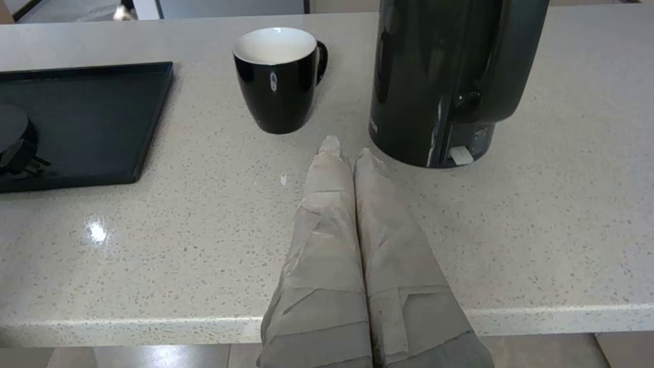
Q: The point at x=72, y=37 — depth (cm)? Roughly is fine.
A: 72 cm
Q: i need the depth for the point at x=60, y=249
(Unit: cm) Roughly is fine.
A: 38 cm
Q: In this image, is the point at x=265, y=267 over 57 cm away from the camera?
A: no
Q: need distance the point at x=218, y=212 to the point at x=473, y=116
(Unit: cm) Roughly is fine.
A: 25 cm
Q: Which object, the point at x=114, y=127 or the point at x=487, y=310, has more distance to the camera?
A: the point at x=114, y=127
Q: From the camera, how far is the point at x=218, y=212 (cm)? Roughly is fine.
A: 41 cm
